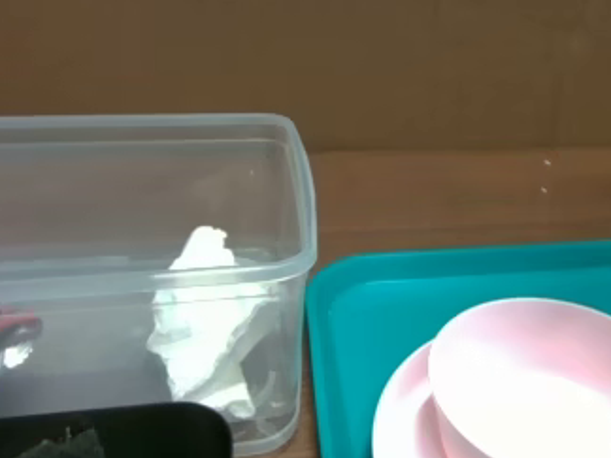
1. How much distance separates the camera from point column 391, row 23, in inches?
22 inches
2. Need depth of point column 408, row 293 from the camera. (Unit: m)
0.41 meters
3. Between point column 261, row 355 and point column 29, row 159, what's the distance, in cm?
22 centimeters
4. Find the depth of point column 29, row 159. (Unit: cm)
40 centimeters
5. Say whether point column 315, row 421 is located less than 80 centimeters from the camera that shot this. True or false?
true
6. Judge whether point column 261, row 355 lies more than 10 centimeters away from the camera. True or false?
true
